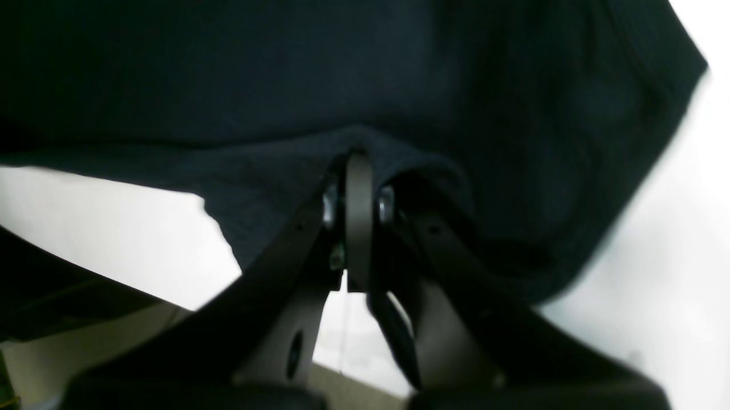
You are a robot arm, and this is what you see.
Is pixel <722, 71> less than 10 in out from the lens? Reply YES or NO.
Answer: YES
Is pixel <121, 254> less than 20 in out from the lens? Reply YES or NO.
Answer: YES
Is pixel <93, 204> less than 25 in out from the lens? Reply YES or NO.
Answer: YES
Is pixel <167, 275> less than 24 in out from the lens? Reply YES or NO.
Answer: YES
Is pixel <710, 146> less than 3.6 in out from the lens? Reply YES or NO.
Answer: NO
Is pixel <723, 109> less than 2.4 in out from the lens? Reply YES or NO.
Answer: NO
